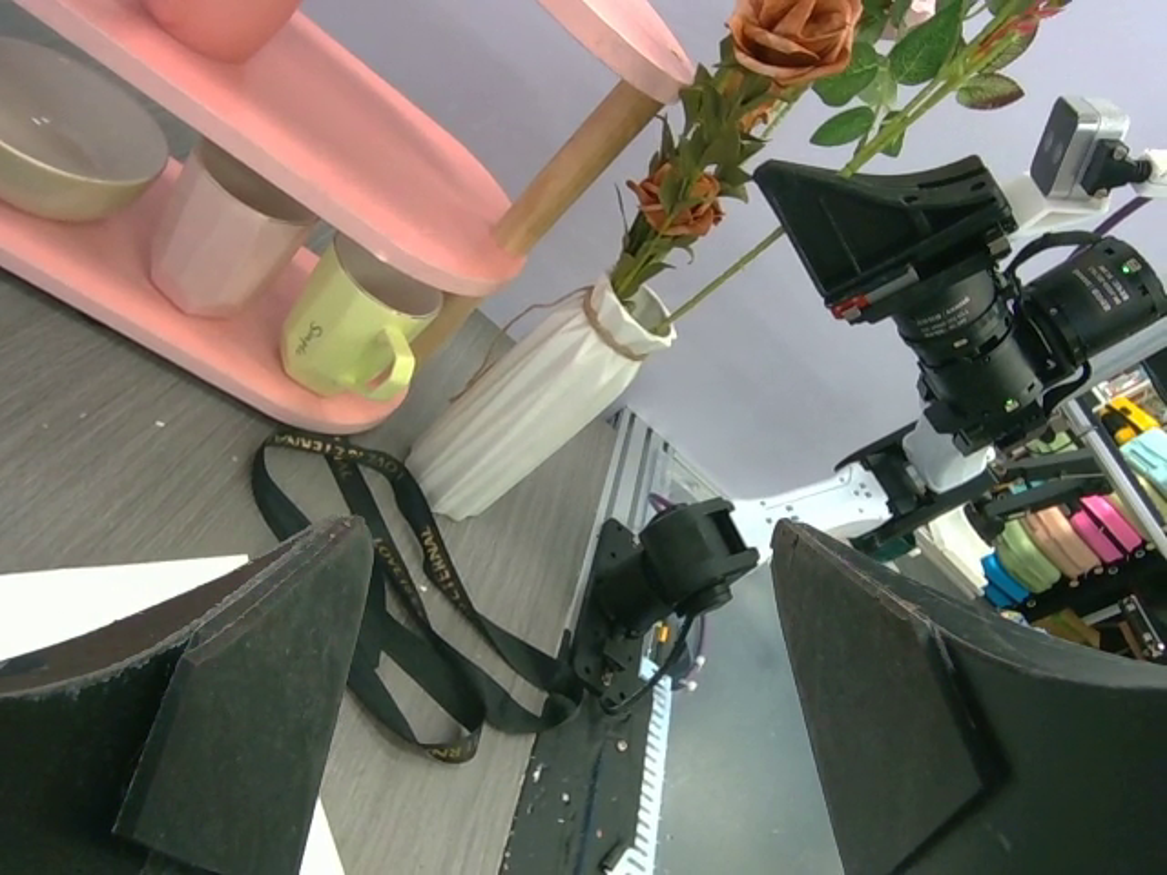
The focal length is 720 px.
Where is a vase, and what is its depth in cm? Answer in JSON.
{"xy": [573, 365], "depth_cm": 48.5}
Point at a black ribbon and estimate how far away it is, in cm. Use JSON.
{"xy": [467, 693], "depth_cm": 49.8}
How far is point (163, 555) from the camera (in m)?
0.417
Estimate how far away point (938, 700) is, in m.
0.081
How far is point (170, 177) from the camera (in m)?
0.536
